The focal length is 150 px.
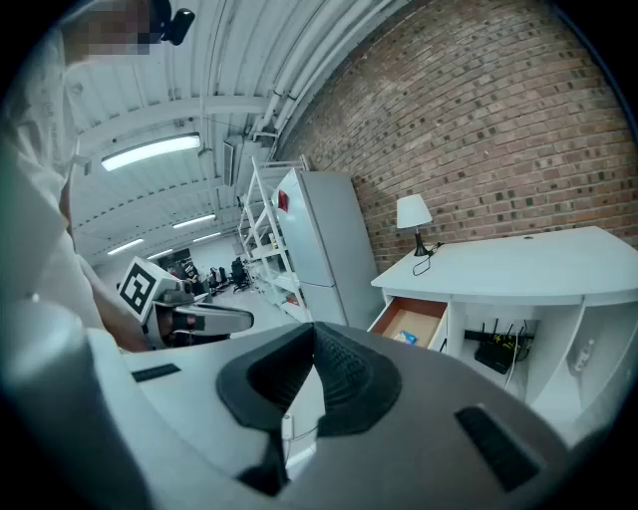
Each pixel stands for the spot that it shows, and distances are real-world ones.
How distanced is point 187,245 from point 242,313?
617.1cm

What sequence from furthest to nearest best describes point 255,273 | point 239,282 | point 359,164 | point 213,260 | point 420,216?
point 239,282
point 213,260
point 255,273
point 359,164
point 420,216

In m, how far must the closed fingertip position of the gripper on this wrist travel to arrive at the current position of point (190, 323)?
0.161

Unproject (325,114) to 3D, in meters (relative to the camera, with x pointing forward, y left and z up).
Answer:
(1.240, -0.093, 1.439)

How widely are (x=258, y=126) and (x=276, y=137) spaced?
0.343m

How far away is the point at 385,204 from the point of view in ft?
3.724

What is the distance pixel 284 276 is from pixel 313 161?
1.496 m

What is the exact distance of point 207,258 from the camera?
4752mm

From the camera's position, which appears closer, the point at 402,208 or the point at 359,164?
the point at 402,208

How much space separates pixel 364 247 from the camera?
4.117 feet

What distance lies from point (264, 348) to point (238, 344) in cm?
1.3

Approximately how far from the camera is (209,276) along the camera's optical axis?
15.509 ft

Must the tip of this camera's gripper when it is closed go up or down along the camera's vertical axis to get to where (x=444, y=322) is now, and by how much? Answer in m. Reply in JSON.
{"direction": "down", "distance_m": 0.230}

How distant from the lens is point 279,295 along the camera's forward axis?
2.277 meters

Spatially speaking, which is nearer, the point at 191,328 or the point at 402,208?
the point at 191,328

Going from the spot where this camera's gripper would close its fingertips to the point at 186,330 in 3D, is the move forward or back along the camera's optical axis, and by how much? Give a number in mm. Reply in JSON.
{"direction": "forward", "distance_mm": 36}

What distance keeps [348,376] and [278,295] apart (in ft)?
7.788

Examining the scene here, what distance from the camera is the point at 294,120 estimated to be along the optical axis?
1606 millimetres

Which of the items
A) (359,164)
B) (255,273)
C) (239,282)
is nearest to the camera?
(359,164)

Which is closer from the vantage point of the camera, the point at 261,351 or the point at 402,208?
the point at 261,351

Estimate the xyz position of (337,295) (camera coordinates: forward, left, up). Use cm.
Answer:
(105.3, -15.0, -31.2)

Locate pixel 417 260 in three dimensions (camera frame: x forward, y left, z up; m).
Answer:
(0.776, -0.582, -0.049)

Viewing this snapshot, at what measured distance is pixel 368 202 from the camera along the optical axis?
126.1 centimetres

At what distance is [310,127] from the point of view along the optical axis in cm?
148.0

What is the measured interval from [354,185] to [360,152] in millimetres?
301

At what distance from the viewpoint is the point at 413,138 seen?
2.521 ft

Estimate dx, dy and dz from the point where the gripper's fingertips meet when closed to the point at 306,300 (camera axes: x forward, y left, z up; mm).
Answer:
(1321, 92, -420)
